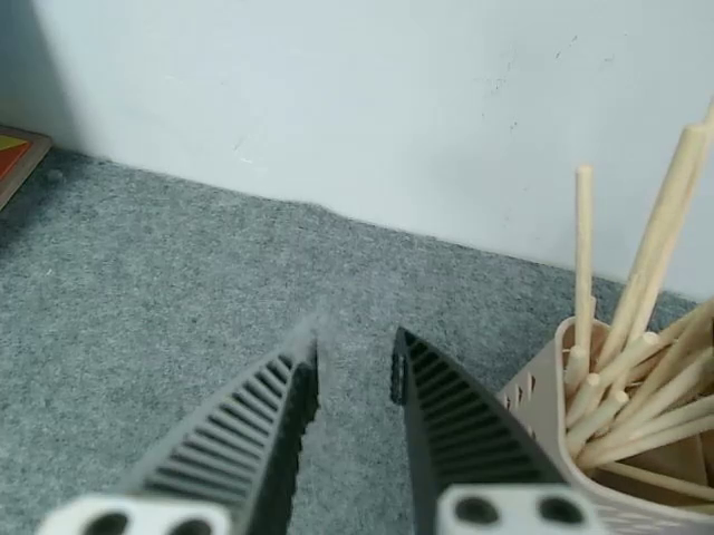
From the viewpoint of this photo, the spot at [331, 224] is 0.443 metres away.
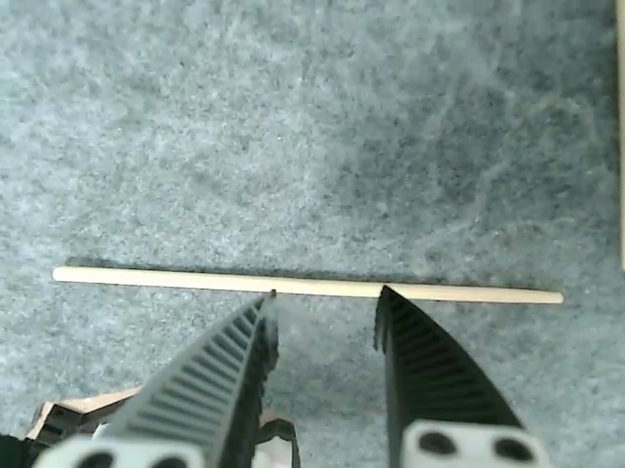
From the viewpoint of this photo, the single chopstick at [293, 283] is 0.172 metres away.
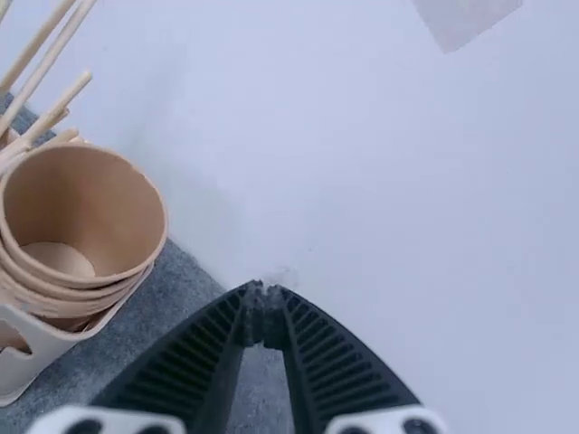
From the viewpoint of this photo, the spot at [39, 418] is 0.302 metres away.
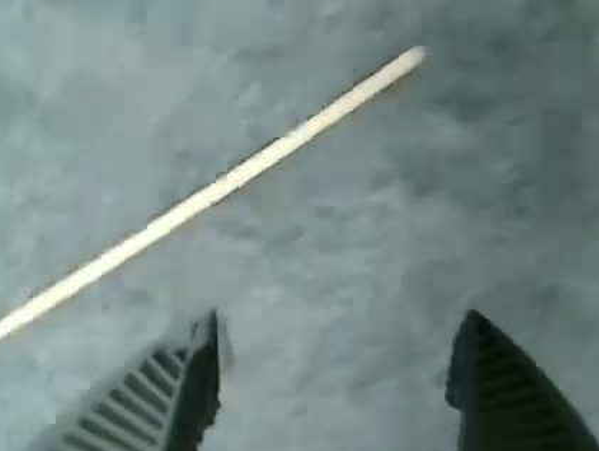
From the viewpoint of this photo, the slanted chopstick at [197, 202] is 0.231 metres away.
